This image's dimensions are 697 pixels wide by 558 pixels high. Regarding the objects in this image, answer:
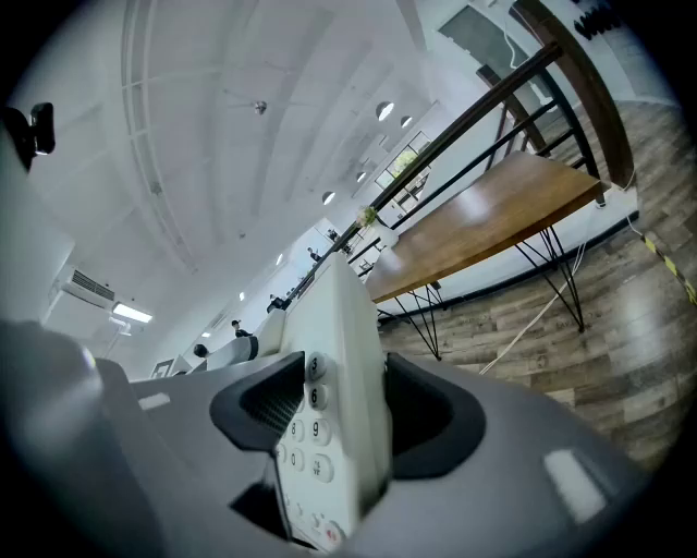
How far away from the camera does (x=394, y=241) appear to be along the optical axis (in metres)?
1.366

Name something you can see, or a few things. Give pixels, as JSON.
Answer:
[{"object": "keypad", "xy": [298, 437]}]
